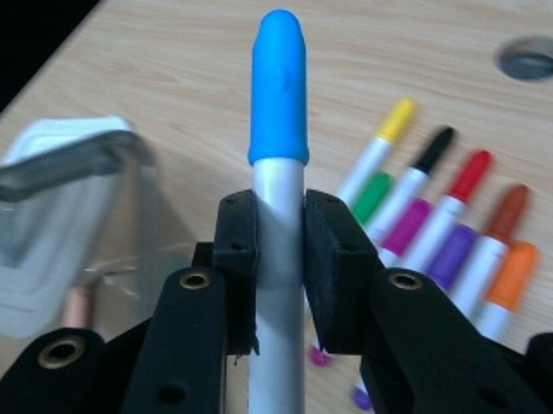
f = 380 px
Between the blue-capped marker at <277, 130> and the surface at <244, 297>, the nearer to the camera turns out to be the surface at <244, 297>.
Measured from the camera, the closer of the surface at <249, 301> and the surface at <132, 314> is the surface at <249, 301>.
The blue-capped marker at <277, 130> and the surface at <429, 149> sit about 22 cm from each other.
The camera is separated from the surface at <462, 35> by 35 cm.
The range from the camera to the surface at <448, 169> is 29 cm.
distance from the surface at <244, 297> to the surface at <448, 169> is roughly 26 cm
In the real scene, the surface at <132, 314> and the surface at <462, 35> are separated by 38 cm, point to point.
